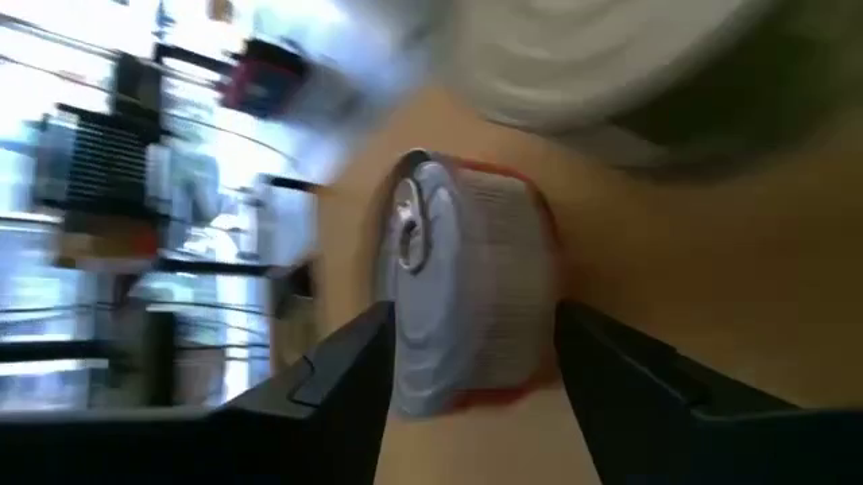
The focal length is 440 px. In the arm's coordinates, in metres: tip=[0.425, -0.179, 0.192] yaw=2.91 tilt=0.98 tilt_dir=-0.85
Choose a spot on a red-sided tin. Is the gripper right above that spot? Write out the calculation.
Red-sided tin: at (471, 291)
Spot straight below the gripper: (480, 316)
Error right in the image ≈ 0.000 m
Error up in the image ≈ 0.006 m
Image right, in the arm's axes = (cos(yaw), sin(yaw)) = (cos(2.91), sin(2.91)) = (-0.973, 0.230)
Image up, in the arm's axes = (-sin(yaw), cos(yaw)) = (-0.230, -0.973)
Move = error right × image right + error up × image up = 0.000 × (-0.973, 0.230) + 0.006 × (-0.230, -0.973) = (-0.001, -0.006) m
Goal = tip + move = (0.425, -0.179) + (-0.001, -0.006) = (0.424, -0.185) m
Length of the move = √((-0.001)² + (-0.006)²) = 0.006 m
Lined up (within 0.02 m)? 0.006 < 0.02, so yes
